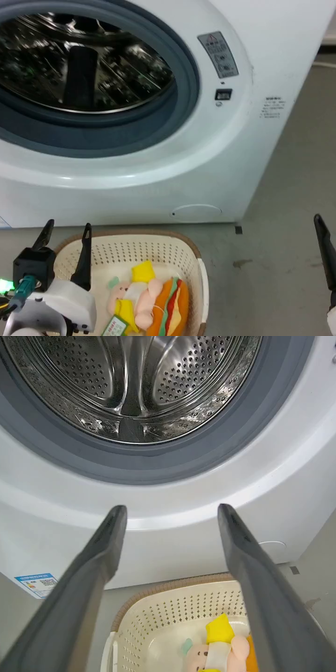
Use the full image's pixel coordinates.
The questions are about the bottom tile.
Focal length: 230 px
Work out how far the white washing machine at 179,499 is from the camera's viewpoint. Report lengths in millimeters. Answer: Roughly 354 millimeters.
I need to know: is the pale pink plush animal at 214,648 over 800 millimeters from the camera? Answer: no
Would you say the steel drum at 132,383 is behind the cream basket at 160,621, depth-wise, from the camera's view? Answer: yes
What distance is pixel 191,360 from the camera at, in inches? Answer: About 21.5 inches.
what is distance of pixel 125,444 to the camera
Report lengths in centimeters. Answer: Depth: 36.5 centimeters.
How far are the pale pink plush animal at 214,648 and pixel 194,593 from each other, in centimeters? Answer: Somewhere around 9.9 centimeters.
